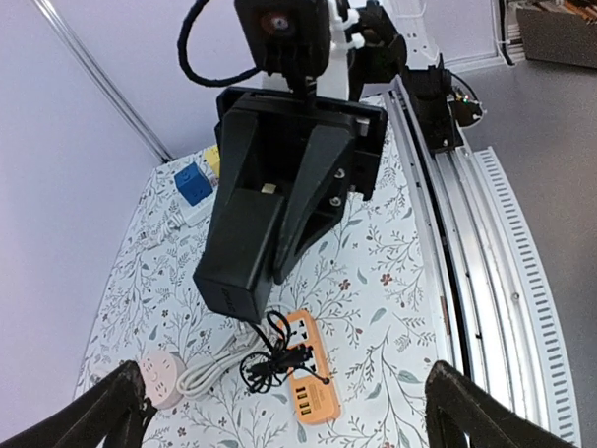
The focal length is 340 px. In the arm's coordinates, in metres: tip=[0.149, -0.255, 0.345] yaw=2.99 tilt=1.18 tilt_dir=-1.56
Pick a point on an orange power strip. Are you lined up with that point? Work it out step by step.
Orange power strip: pixel (317, 402)
Spot straight below the gripper: (391, 429)
Error right in the image ≈ -0.085 m
Error up in the image ≈ 0.044 m
Image right, in the arm's axes = (cos(yaw), sin(yaw)) = (cos(2.99), sin(2.99)) = (-0.989, 0.151)
Image up, in the arm's axes = (-sin(yaw), cos(yaw)) = (-0.151, -0.989)
Move = error right * image right + error up * image up = -0.085 * (-0.989, 0.151) + 0.044 * (-0.151, -0.989) = (0.077, -0.056) m
Target = tip + move = (0.149, -0.255) + (0.077, -0.056) = (0.226, -0.311) m
Length of the move = sqrt(0.077^2 + (-0.056)^2) = 0.095 m
Lined up (within 0.02 m)? 0.095 >= 0.02, so no
